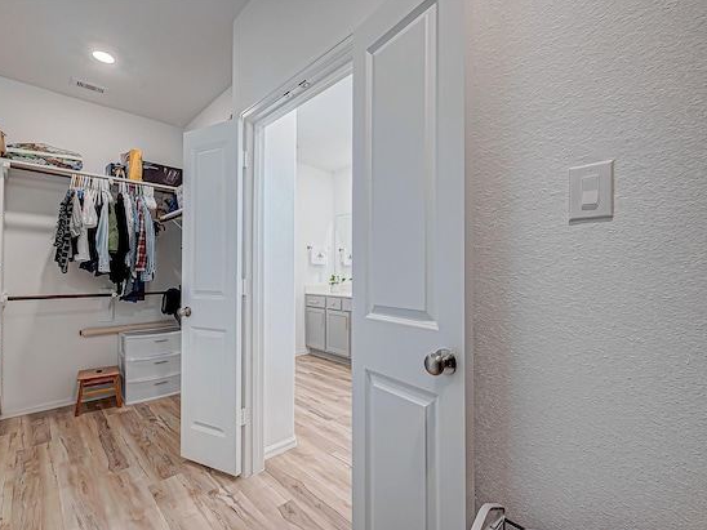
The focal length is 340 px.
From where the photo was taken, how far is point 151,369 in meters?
2.91

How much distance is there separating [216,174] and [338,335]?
2726 mm

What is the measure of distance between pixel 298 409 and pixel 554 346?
7.80ft

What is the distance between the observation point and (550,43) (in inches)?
33.1

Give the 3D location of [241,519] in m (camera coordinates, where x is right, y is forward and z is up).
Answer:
(-0.52, 1.52, -1.17)

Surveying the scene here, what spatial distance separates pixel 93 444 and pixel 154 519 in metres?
1.03

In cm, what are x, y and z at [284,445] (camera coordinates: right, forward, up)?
(-45, 214, -115)

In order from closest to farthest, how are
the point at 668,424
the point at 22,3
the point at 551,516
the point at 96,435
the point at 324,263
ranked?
the point at 668,424 < the point at 551,516 < the point at 22,3 < the point at 96,435 < the point at 324,263

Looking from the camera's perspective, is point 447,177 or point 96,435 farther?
point 96,435

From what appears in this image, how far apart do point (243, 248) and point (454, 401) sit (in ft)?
4.63

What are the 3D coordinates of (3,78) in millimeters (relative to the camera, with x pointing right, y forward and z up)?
(-2775, 2561, 1478)

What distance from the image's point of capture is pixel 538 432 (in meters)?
0.84

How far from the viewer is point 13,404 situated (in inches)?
99.9

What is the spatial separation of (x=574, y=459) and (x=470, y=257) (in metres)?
0.51

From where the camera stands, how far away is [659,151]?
0.70 meters

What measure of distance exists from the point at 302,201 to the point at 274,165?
8.58 feet

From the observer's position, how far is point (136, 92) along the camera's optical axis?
284cm

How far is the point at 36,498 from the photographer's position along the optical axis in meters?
1.60

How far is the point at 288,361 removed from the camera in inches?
87.3

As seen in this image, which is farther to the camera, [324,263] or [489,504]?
[324,263]

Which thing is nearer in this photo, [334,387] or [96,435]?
[96,435]

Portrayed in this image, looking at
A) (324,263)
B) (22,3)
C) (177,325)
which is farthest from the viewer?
(324,263)

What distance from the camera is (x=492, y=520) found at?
0.88m
